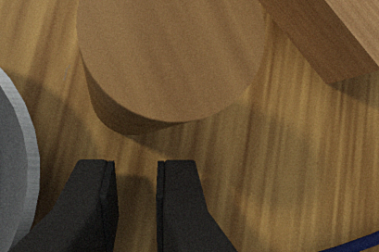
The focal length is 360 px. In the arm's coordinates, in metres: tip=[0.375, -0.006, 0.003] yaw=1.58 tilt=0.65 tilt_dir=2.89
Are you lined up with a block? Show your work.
Block: pixel (350, 3)
Going straight down, the gripper lands at: (134, 184)
Offset right in the image ≈ 0.066 m
Offset up in the image ≈ 0.057 m
Image right, in the arm's axes = (cos(yaw), sin(yaw)) = (cos(1.58), sin(1.58)) = (-0.009, 1.000)
Image up, in the arm's axes = (-sin(yaw), cos(yaw)) = (-1.000, -0.009)
Move = offset right * image right + offset up * image up = 0.066 * (-0.009, 1.000) + 0.057 * (-1.000, -0.009) = (-0.058, 0.065) m
Goal = tip + move = (0.375, -0.006) + (-0.058, 0.065) = (0.317, 0.059) m
Distance to move = sqrt((-0.058)^2 + 0.065^2) = 0.087 m
Lined up (within 0.02 m)? 0.087 >= 0.02, so no
